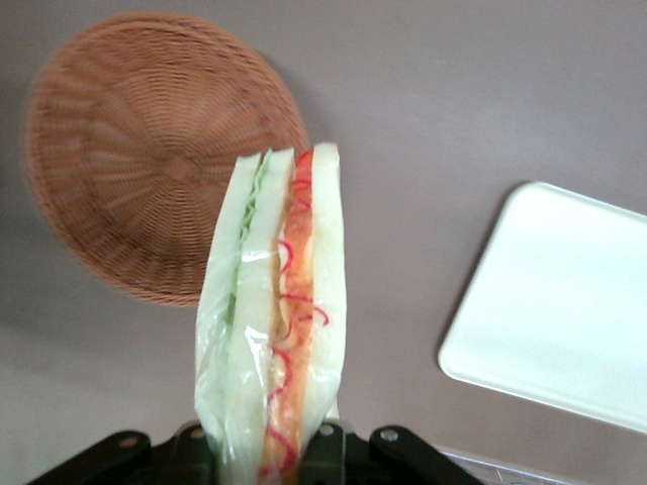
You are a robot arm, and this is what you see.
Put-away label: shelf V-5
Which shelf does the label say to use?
Shelf V-5
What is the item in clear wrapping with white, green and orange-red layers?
A wrapped sandwich
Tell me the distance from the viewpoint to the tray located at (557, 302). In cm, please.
48.0 cm.
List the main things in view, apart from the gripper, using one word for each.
Sandwich, basket, tray
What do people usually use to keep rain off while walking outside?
An umbrella
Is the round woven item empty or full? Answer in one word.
Empty
